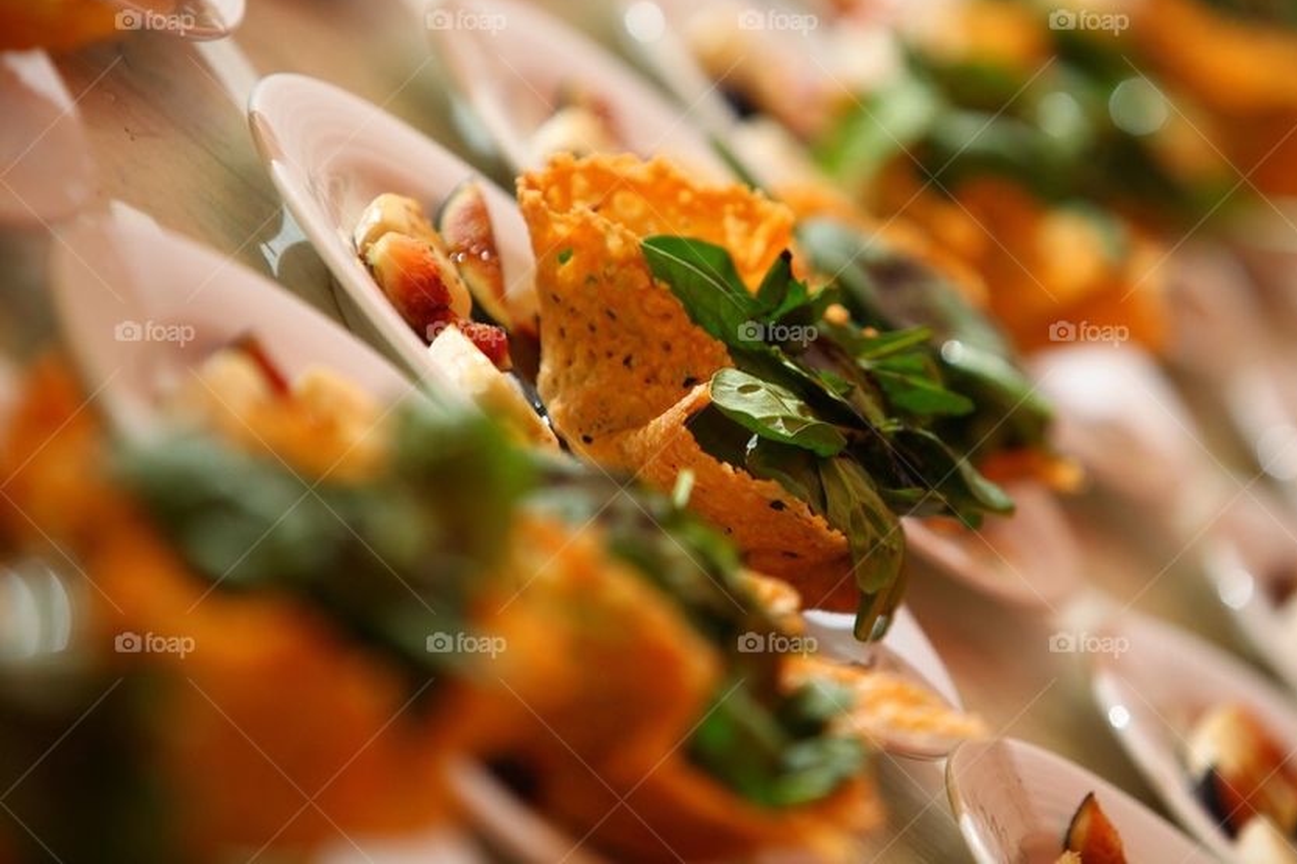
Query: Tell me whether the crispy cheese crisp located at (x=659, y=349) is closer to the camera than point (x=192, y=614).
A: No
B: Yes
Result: A
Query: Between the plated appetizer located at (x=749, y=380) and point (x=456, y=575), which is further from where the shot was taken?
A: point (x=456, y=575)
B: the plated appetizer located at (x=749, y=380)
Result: B
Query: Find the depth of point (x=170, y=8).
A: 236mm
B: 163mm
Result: A
